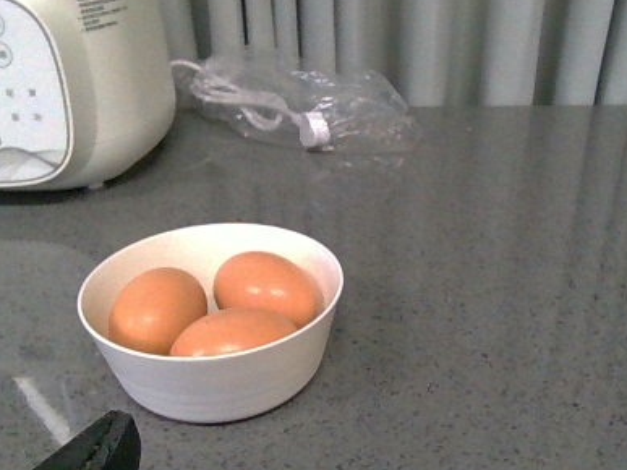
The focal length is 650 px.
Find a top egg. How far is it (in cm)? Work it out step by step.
Location: (255, 281)
Edges: (217, 273), (321, 300)
Size in pixels = √((321 − 217)² + (300 − 273)²) = 107 px
True size ≈ 5.2 cm
Distance from the camera = focal length × true size ÷ size in pixels = 650 × 5.2 ÷ 107 = 31.6 cm
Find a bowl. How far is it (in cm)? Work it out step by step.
Location: (222, 389)
Edges: (83, 322), (331, 322)
Size in pixels = 331 − 83 = 248 px
True size ≈ 10.4 cm
Distance from the camera = focal length × true size ÷ size in pixels = 650 × 10.4 ÷ 248 = 27.3 cm
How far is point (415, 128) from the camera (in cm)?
58.5
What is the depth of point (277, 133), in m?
0.60
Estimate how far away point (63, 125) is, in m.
0.43
